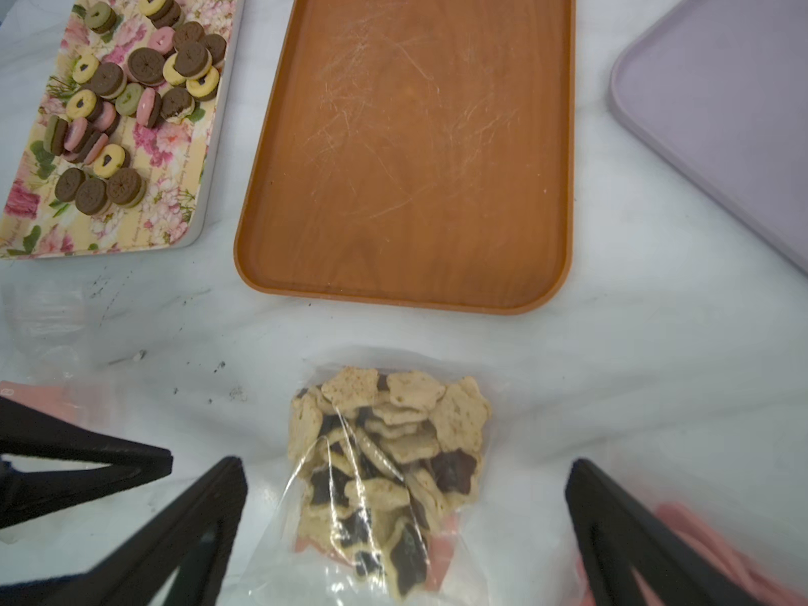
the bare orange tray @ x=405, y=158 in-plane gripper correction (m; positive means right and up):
(-0.003, +0.059)
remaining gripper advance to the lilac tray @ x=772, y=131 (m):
0.146
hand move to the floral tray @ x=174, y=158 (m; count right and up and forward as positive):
(-0.203, +0.052, +0.247)
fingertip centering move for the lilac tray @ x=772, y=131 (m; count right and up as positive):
(+0.204, +0.077)
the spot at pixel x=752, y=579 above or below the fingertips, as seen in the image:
below
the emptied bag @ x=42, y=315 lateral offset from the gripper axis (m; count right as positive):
-0.308
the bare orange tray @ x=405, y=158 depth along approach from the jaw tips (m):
0.191
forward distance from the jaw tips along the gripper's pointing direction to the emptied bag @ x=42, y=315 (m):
0.181
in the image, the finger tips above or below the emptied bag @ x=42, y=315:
below
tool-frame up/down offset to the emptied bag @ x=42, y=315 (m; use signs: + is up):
-0.057
